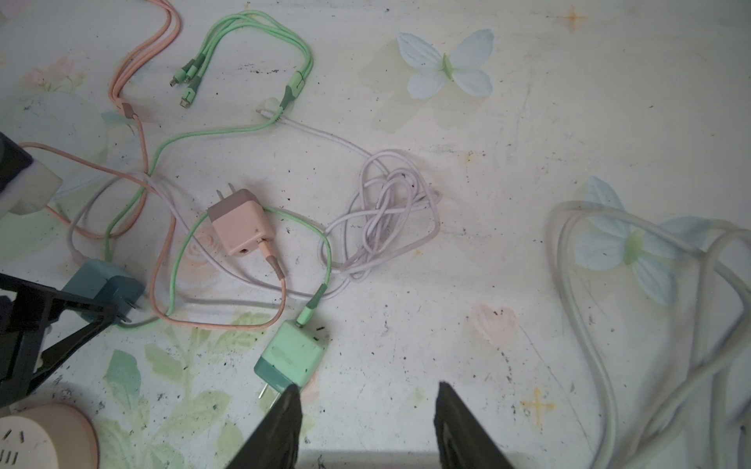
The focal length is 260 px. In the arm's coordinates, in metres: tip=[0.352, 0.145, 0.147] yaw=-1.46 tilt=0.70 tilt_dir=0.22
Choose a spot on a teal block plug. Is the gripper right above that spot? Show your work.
Teal block plug: pixel (288, 362)
Where the gripper would land: (380, 347)
Gap right in the picture ≈ -0.072 m
Gap up in the picture ≈ -0.008 m
Picture right, in the arm's axes = (cos(yaw), sin(yaw)) = (cos(-1.46), sin(-1.46)) = (0.111, -0.994)
Picture up, in the arm's axes = (-sin(yaw), cos(yaw)) = (0.994, 0.111)
Move = gap right × picture right + gap up × picture up = -0.072 × (0.111, -0.994) + (-0.008) × (0.994, 0.111) = (-0.016, 0.071) m
Goal = tip + move = (0.352, 0.145) + (-0.016, 0.071) = (0.336, 0.216) m
Length of the move = √((-0.016)² + 0.071²) = 0.073 m
Lined up (within 0.02 m)? 0.073 ≥ 0.02, so no
